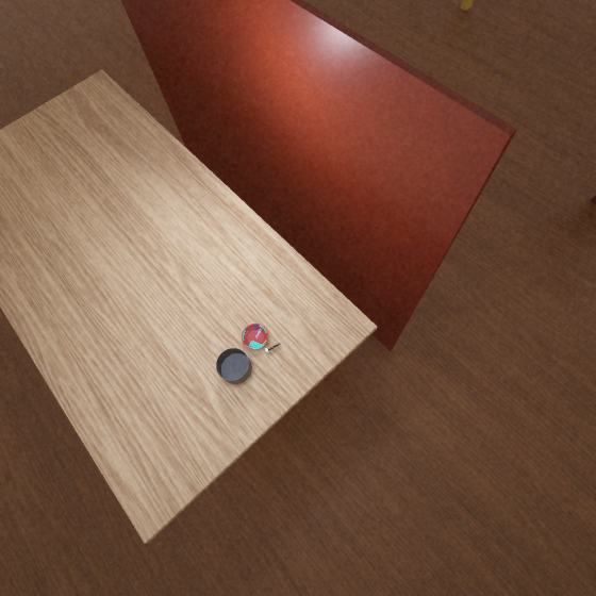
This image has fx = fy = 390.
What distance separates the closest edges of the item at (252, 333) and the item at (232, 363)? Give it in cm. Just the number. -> 2
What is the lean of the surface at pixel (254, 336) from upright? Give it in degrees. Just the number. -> 89
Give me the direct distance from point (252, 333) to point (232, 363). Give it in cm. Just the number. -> 11
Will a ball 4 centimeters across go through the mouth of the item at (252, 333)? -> yes
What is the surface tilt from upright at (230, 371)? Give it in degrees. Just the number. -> 90
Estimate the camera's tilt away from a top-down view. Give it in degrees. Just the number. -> 24
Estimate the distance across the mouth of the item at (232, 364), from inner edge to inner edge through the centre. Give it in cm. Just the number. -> 9
